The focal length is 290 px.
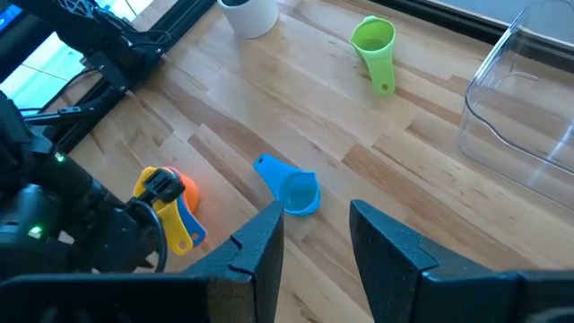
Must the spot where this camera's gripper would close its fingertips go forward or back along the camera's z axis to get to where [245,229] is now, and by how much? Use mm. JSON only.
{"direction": "back", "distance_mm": 30}

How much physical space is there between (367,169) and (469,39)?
25.8 cm

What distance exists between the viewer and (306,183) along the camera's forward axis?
1.314 ft

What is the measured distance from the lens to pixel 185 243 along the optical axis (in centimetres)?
39.3

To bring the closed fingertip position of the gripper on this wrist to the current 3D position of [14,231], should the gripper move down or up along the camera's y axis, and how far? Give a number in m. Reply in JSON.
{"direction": "down", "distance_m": 0.030}

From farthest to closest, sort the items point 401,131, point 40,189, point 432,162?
point 401,131, point 432,162, point 40,189

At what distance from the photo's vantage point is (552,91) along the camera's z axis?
1.230ft

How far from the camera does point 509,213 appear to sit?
339 millimetres

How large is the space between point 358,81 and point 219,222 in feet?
1.024

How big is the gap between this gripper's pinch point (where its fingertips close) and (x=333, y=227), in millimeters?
296

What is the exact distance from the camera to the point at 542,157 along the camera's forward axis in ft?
1.151

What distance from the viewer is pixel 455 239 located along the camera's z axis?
0.346 m

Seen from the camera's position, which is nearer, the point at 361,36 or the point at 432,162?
the point at 432,162

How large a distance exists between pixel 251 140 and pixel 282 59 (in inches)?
6.56

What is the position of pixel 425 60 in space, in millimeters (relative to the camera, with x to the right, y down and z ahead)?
(205, -157, 447)

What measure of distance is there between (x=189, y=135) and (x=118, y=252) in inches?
11.18

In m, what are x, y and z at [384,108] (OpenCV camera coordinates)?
(0.138, -0.082, 0.437)

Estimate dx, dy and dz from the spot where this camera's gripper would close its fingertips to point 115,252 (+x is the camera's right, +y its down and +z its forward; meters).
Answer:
(-0.183, 0.069, 0.171)

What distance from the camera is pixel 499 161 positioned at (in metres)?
0.363

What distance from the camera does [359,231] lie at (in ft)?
0.308

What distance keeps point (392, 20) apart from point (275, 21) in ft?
0.723

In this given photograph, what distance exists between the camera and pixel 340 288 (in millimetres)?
362

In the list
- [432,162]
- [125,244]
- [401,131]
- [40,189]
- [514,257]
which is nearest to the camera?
[40,189]

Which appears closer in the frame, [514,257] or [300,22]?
[514,257]

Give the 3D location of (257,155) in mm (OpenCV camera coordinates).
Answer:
(-56, -11, 470)

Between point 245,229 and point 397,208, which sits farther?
point 397,208

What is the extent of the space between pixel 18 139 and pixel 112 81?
419mm
